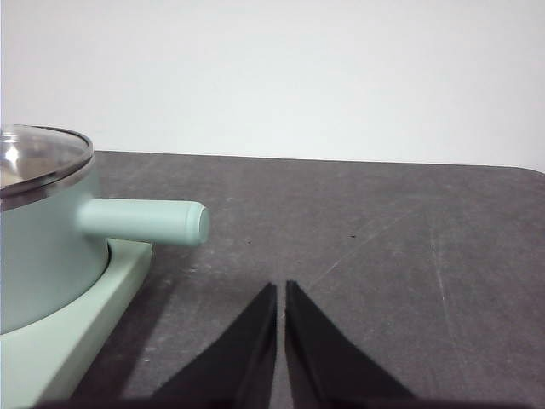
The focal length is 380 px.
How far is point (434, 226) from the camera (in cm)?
50.0
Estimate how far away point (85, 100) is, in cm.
70.5
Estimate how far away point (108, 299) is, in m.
0.272
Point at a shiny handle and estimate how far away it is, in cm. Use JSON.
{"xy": [169, 221], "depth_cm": 24.9}
